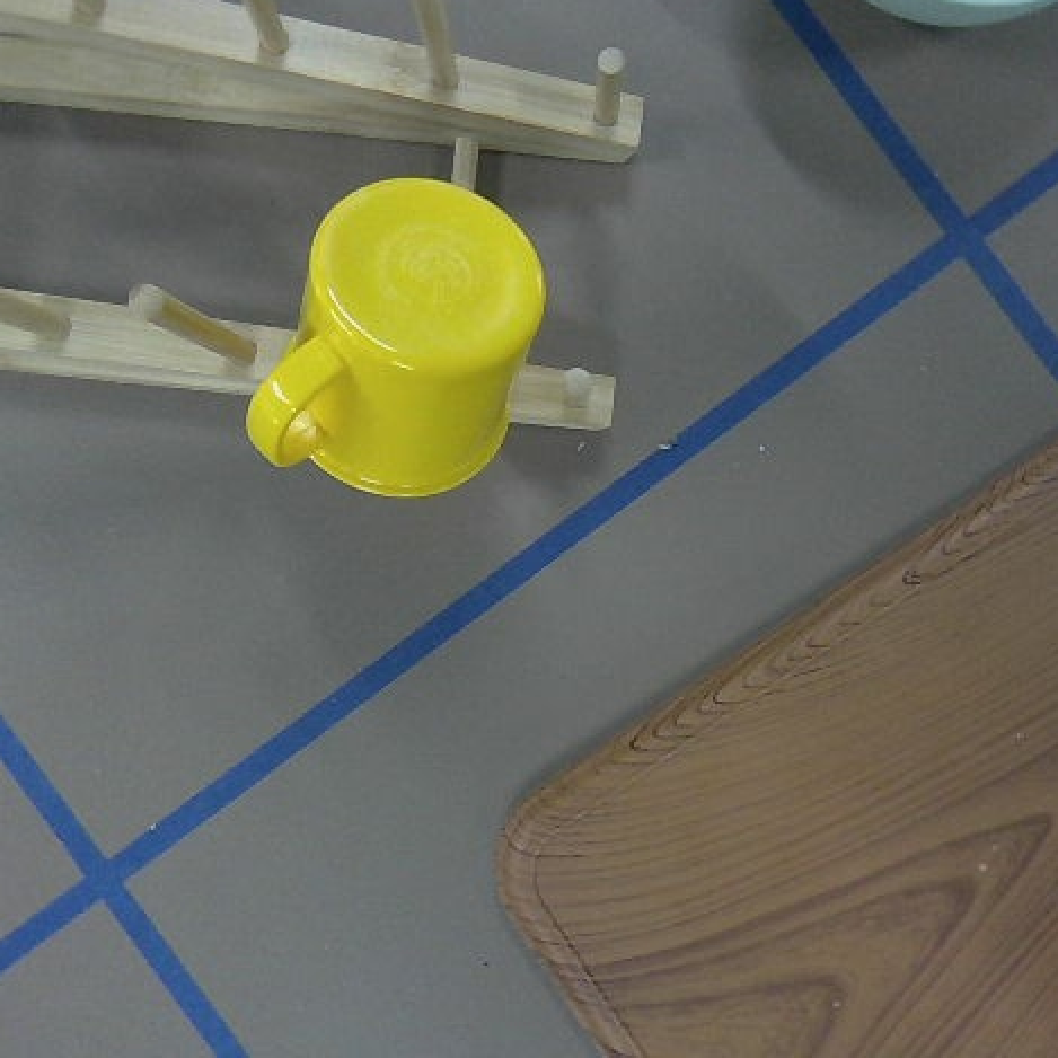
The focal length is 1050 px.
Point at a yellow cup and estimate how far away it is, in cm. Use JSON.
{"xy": [389, 386], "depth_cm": 28.4}
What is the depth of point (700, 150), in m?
0.390
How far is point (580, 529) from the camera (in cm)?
38.9
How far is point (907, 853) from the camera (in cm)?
37.3
